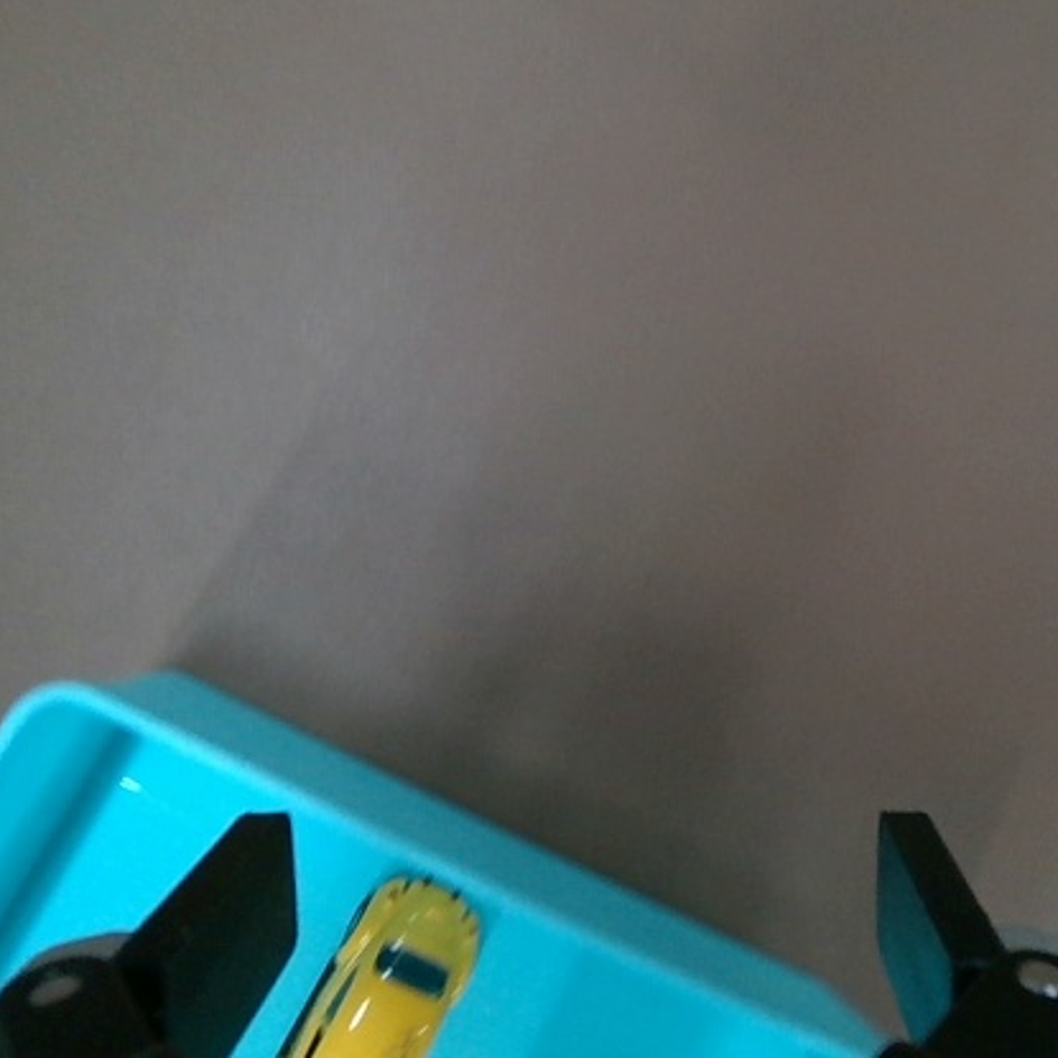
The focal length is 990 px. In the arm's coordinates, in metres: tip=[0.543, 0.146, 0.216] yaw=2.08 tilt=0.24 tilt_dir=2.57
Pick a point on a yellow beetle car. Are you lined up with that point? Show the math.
Yellow beetle car: at (401, 967)
Going straight down, the gripper lands at: (504, 634)
Gap right in the picture ~ -0.039 m
Gap up in the picture ~ -0.103 m
Picture right, in the arm's axes = (cos(yaw), sin(yaw)) = (cos(2.08), sin(2.08)) = (-0.487, 0.873)
Picture up, in the arm's axes = (-sin(yaw), cos(yaw)) = (-0.873, -0.487)
Move = gap right * picture right + gap up * picture up = -0.039 * (-0.487, 0.873) + (-0.103) * (-0.873, -0.487) = (0.109, 0.016) m
New position = tip + move = (0.543, 0.146) + (0.109, 0.016) = (0.652, 0.162) m
Distance to move = sqrt(0.109**2 + 0.016**2) = 0.110 m
Lined up (within 0.02 m)? 0.110 >= 0.02, so no
